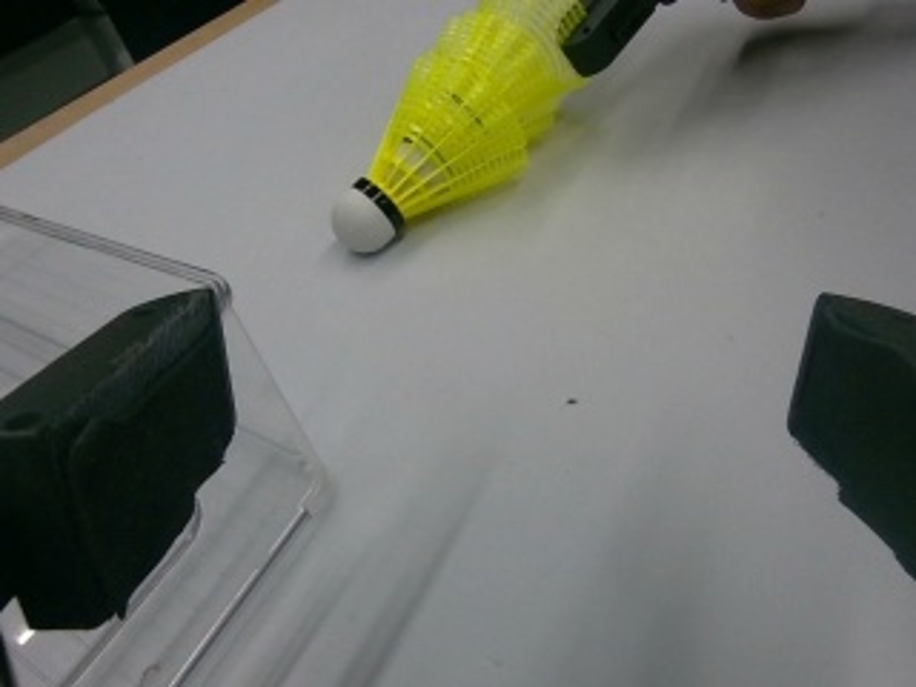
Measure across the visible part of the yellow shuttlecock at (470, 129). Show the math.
Physical size ≈ 5.8 cm
Opposite edges: (406, 85), (522, 165)
Apparent size = sqrt((522 - 406)^2 + (165 - 85)^2) = 141 px
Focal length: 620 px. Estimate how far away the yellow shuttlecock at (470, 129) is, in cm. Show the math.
Depth = focal length * physical size / apparent size = 620 * 5.8 / 141 = 25.5 cm
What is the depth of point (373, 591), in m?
0.16
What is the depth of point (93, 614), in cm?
6.8
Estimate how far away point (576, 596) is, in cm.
15.4
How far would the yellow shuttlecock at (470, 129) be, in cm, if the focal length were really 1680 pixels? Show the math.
Depth = focal length * physical size / apparent size = 1680 * 5.8 / 141 = 69.1 cm
